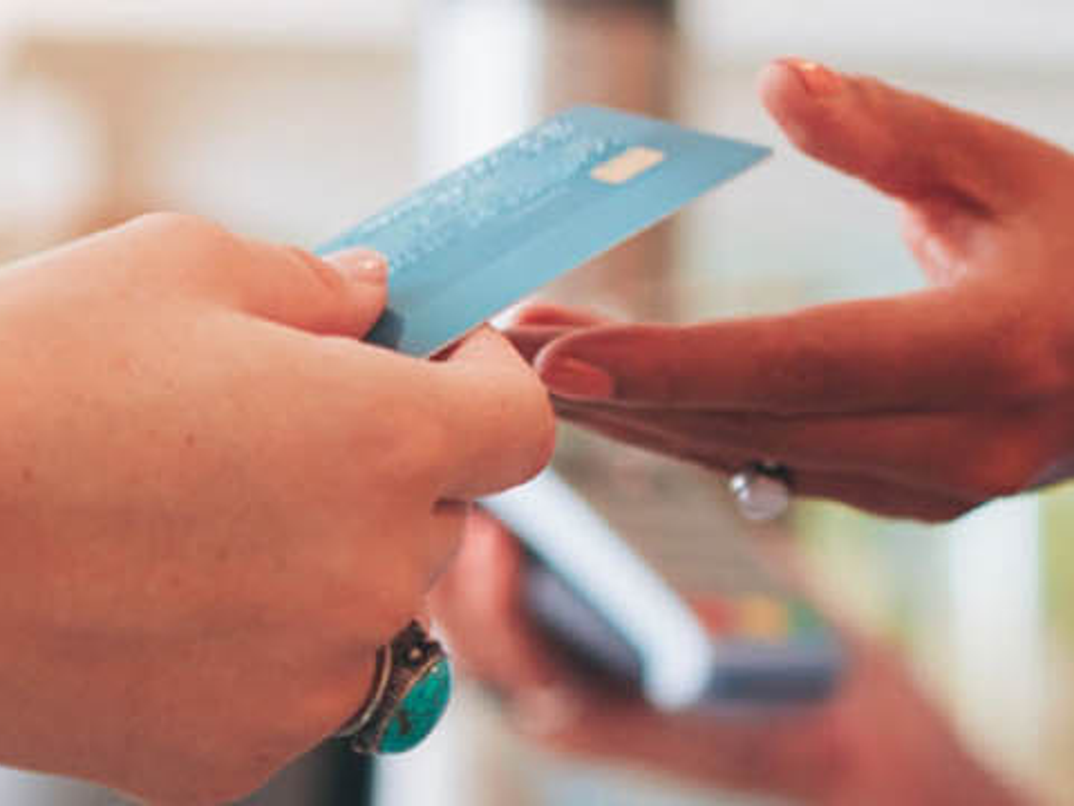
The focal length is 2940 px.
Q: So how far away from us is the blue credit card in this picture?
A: 45.6 centimetres.
